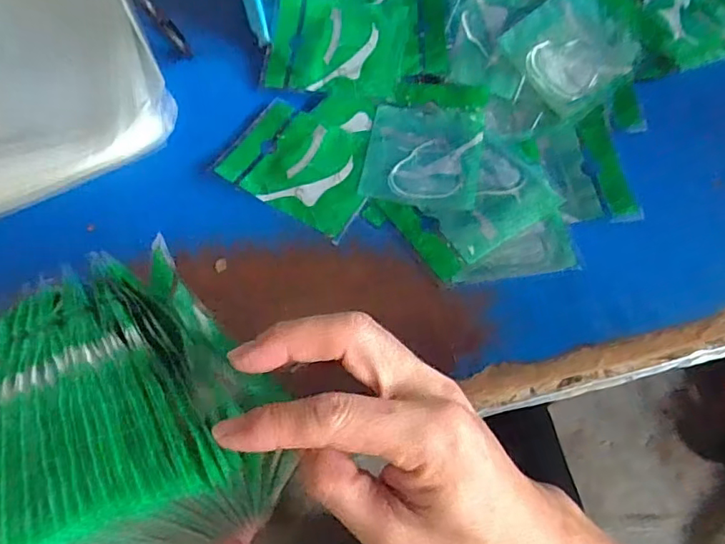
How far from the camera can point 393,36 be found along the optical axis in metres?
0.530

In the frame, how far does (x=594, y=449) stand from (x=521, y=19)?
848 mm

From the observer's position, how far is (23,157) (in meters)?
0.492

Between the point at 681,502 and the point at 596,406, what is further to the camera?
the point at 596,406

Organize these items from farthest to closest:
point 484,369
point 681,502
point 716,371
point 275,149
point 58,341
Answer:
1. point 716,371
2. point 681,502
3. point 275,149
4. point 484,369
5. point 58,341

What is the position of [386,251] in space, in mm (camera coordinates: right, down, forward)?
(20, -17, 447)

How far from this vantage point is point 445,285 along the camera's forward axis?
43.0 cm

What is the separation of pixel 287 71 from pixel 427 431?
436mm

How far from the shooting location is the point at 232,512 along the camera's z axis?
29.8cm

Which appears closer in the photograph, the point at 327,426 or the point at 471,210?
the point at 327,426

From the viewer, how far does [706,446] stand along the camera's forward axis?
3.578 feet

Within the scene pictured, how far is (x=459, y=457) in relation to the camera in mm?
204

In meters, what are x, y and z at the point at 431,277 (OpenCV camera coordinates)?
(0.056, 0.004, 0.434)

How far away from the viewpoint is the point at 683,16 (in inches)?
22.50

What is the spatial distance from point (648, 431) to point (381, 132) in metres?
0.923

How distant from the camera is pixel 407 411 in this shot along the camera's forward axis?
0.669 feet

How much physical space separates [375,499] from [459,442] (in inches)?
1.71

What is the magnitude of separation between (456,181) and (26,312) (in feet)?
1.109

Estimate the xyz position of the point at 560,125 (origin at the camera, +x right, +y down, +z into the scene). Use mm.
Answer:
(184, -136, 501)

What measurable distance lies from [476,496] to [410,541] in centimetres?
3.2

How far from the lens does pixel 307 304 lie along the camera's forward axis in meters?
0.437

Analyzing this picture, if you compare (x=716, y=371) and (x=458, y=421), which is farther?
(x=716, y=371)

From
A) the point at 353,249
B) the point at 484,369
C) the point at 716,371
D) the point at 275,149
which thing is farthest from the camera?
the point at 716,371
